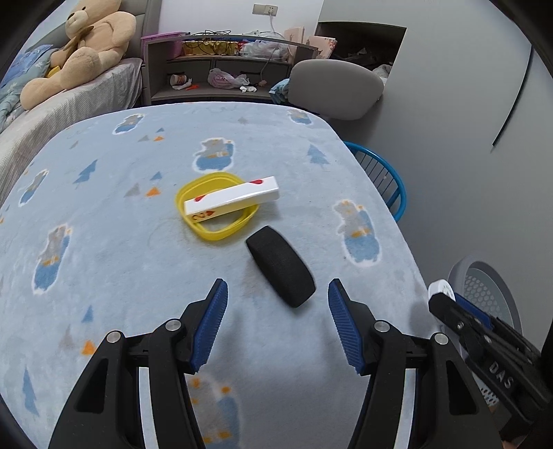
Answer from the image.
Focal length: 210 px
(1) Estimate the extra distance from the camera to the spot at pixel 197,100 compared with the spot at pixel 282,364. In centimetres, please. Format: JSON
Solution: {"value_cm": 70}
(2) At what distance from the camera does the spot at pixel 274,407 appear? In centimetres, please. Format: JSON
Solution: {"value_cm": 11}
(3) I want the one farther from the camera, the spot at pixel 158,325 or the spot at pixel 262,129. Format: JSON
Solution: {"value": "spot at pixel 262,129"}
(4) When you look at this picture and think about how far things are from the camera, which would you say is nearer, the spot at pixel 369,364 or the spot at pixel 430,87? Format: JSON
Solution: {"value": "spot at pixel 369,364"}
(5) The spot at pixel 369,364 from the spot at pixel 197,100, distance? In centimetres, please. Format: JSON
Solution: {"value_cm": 113}
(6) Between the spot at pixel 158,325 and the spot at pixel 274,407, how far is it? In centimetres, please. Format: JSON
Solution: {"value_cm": 10}
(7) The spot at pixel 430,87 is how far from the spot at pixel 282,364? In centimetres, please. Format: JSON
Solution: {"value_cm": 78}
